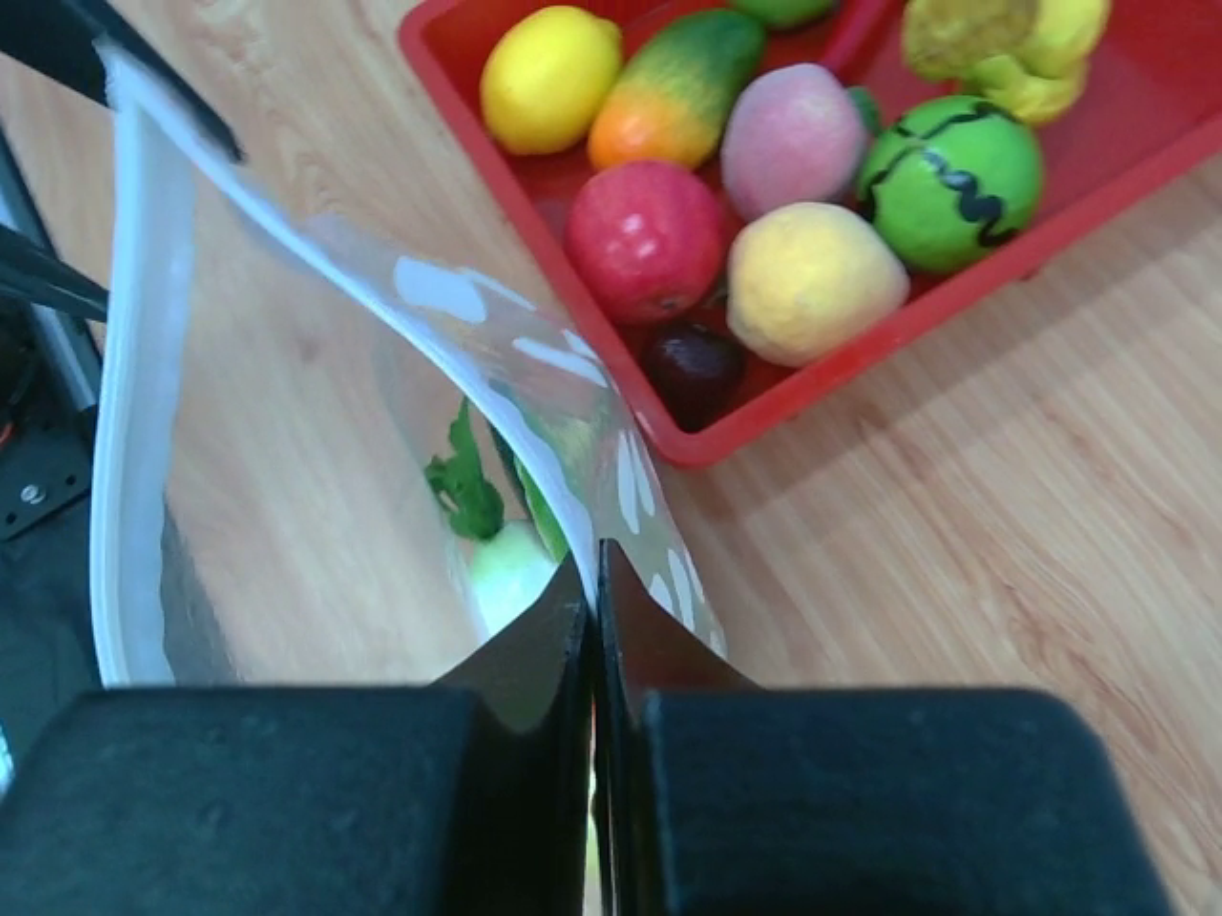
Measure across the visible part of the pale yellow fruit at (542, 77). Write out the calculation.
True size ≈ 6.5 cm
Edges: (492, 50), (598, 107)
Apparent size = sqrt((598 - 492)^2 + (107 - 50)^2) = 120 px
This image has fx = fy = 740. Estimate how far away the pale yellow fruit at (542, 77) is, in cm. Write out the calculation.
Distance from the camera = focal length * true size / apparent size = 740 * 6.5 / 120 = 40.1 cm
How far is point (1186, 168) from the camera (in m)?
0.322
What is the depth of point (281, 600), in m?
0.408
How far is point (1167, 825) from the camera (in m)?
0.334
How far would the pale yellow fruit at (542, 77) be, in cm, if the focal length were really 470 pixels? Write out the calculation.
Distance from the camera = focal length * true size / apparent size = 470 * 6.5 / 120 = 25.5 cm
